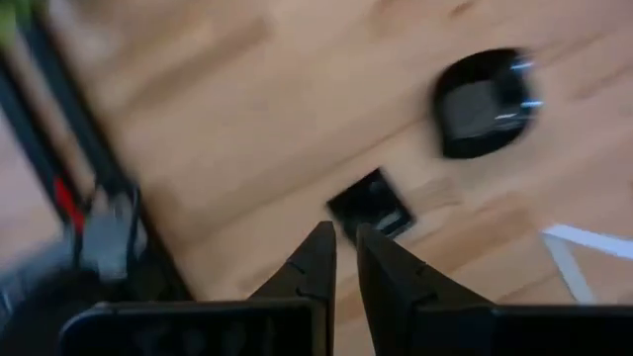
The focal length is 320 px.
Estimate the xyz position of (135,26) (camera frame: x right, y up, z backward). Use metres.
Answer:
(-0.187, 0.157, -0.321)

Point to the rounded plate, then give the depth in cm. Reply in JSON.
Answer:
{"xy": [483, 104], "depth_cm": 28.9}

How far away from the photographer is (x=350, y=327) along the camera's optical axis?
31.8 centimetres

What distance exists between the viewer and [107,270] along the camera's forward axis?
279 millimetres

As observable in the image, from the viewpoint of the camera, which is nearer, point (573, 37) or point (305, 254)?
point (305, 254)

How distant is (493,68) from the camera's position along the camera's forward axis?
0.279 meters

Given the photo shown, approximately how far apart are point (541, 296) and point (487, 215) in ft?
0.304

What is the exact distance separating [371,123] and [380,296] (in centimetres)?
24.7

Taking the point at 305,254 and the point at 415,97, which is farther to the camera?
the point at 415,97

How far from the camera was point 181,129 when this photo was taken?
322 millimetres

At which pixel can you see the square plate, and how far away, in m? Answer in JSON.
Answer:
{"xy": [373, 204], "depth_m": 0.300}

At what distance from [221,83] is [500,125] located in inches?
10.34

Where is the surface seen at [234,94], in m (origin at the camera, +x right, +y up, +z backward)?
(-0.083, 0.086, -0.316)

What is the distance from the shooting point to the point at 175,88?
321 millimetres

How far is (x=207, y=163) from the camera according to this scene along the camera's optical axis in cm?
32.2

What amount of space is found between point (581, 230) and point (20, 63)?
57.0 centimetres

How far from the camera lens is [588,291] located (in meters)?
0.296

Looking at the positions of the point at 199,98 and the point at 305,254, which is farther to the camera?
the point at 199,98

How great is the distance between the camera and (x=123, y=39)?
323 mm
